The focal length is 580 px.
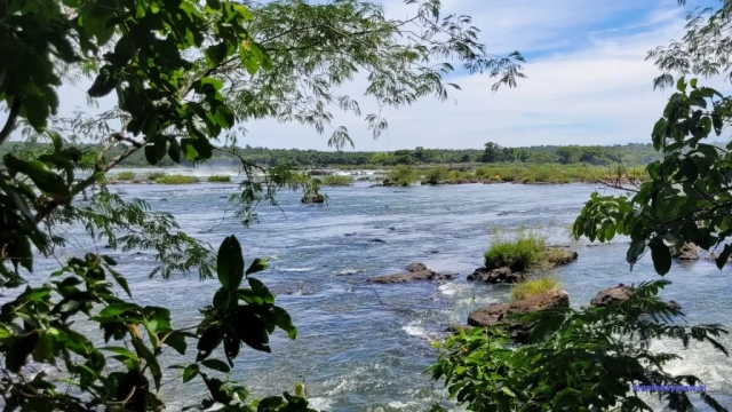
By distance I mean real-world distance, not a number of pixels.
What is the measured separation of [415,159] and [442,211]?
84.4 feet

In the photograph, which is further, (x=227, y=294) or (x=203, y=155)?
(x=203, y=155)

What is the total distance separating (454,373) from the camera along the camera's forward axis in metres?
2.31

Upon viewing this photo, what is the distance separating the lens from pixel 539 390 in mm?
2008

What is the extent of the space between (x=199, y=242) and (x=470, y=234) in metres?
14.8

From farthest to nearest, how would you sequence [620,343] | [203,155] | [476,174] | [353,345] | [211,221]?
[476,174], [211,221], [353,345], [620,343], [203,155]

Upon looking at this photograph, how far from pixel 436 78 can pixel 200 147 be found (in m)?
2.63

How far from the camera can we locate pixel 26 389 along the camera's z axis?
3.29ft

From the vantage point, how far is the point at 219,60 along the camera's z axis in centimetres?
152

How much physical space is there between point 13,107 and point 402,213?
24496mm

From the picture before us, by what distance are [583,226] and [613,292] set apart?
822 cm

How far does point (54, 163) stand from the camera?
103 cm

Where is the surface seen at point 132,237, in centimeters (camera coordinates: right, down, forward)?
(-182, 24, 448)

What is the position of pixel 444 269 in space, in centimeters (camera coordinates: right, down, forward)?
(191, 154, 1400)

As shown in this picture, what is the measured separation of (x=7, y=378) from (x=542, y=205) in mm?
27296

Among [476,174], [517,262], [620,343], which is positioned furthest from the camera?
[476,174]

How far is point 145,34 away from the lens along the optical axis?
3.26 feet

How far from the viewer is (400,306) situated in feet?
35.9

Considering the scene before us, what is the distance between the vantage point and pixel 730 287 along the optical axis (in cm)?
1105

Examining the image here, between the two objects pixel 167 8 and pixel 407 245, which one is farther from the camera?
pixel 407 245

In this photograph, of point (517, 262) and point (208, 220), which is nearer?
point (517, 262)

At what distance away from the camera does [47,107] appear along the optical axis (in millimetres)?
1006

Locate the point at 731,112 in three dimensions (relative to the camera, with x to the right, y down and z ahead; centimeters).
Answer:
(140, -36, 221)
